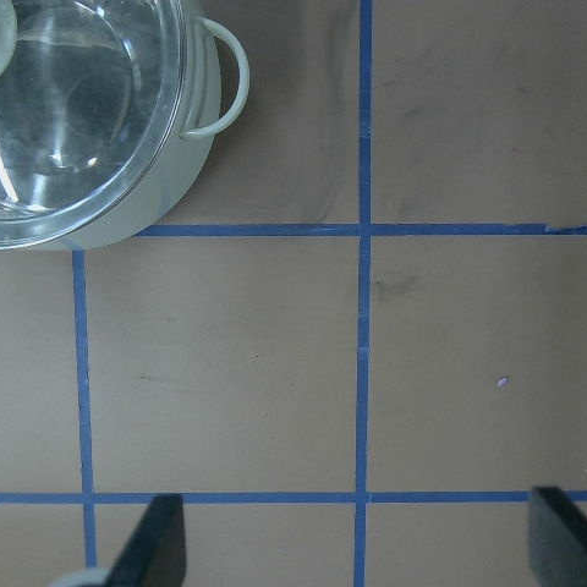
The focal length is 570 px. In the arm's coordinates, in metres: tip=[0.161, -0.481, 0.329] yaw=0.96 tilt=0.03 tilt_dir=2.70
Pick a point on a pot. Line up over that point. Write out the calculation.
Pot: at (69, 121)
Spot straight below the gripper: (327, 337)
Error right in the picture ≈ -0.176 m
Error up in the picture ≈ 0.164 m
Picture right, in the arm's axes = (cos(yaw), sin(yaw)) = (cos(0.96), sin(0.96)) = (0.574, 0.819)
Picture up, in the arm's axes = (-sin(yaw), cos(yaw)) = (-0.819, 0.574)
Move = error right × picture right + error up × picture up = -0.176 × (0.574, 0.819) + 0.164 × (-0.819, 0.574) = (-0.235, -0.050) m
Goal = tip + move = (0.161, -0.481) + (-0.235, -0.050) = (-0.074, -0.531) m
Distance to move = √((-0.235)² + (-0.050)²) = 0.240 m
Lined up already (within 0.02 m)? 0.240 ≥ 0.02, so no
